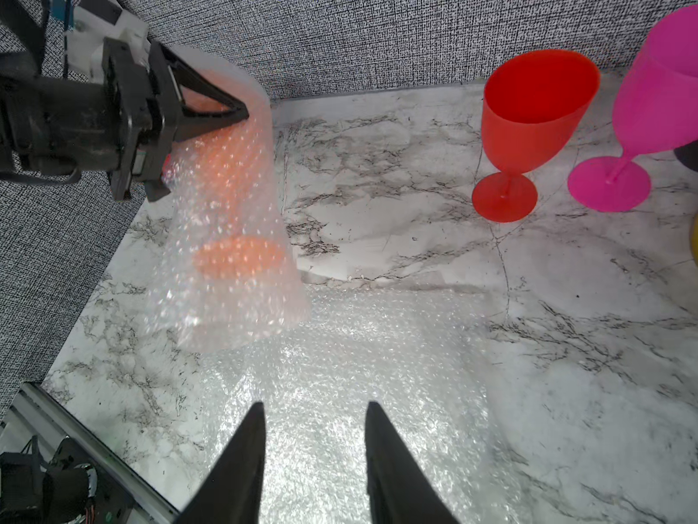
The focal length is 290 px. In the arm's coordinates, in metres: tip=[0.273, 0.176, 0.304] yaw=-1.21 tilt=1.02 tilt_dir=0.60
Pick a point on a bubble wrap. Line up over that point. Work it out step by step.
Bubble wrap: at (385, 346)
Where the gripper would land: (409, 429)
Offset right in the picture ≈ -0.017 m
Offset up in the picture ≈ 0.088 m
Picture right, in the arm's axes = (cos(yaw), sin(yaw)) = (cos(-1.21), sin(-1.21)) = (0.353, -0.936)
Picture up, in the arm's axes = (-sin(yaw), cos(yaw)) = (0.936, 0.353)
Move = offset right × picture right + offset up × picture up = -0.017 × (0.353, -0.936) + 0.088 × (0.936, 0.353) = (0.076, 0.047) m
Goal = tip + move = (0.273, 0.176) + (0.076, 0.047) = (0.349, 0.223) m
Length of the move = √(0.076² + 0.047²) = 0.089 m
Already lined up (within 0.02 m)? 0.089 ≥ 0.02, so no
